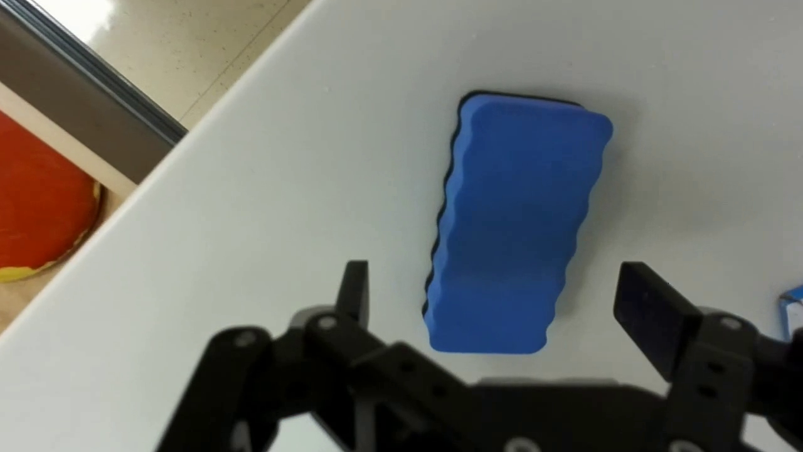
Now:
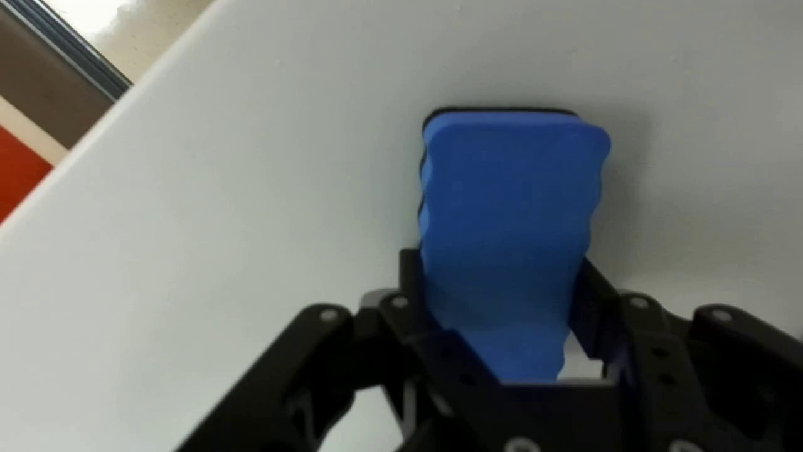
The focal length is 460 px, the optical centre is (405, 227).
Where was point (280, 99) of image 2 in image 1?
[327, 121]
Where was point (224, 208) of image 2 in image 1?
[279, 215]
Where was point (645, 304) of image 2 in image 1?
on the gripper
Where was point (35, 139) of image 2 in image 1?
[90, 165]
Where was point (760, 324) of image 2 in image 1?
on the gripper
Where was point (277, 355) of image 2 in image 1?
on the gripper
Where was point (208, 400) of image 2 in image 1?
hidden
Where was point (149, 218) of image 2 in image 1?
[215, 227]
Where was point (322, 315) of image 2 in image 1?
on the gripper
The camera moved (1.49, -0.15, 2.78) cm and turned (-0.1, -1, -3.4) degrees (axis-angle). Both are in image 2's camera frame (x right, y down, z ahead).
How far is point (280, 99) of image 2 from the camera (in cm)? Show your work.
In image 1: (327, 121)
Lens distortion: small
Without the rotation = (327, 121) rotated by (0.1, 1, 3.4) degrees = (342, 116)
Disparity in x = 342 - 280 = 62 px
Pixels from centre = 342 - 405 = -63 px
Depth = (focal length * move right - pixels from centre * move ahead) / disparity = (460 * 1.49 - (-63) * 2.78) / 62 = (685.4 - (-175.14)) / 62 = 860.54 / 62 = 13.9 cm
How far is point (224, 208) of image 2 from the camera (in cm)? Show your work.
In image 1: (279, 215)
Lens distortion: small
Without the rotation = (279, 215) rotated by (0.1, 1, 3.4) degrees = (289, 207)
Disparity in x = 289 - 224 = 65 px
Pixels from centre = 289 - 405 = -116 px
Depth = (focal length * move right - pixels from centre * move ahead) / disparity = (460 * 1.49 - (-116) * 2.78) / 65 = (685.4 - (-322.48)) / 65 = 1007.88 / 65 = 15.5 cm
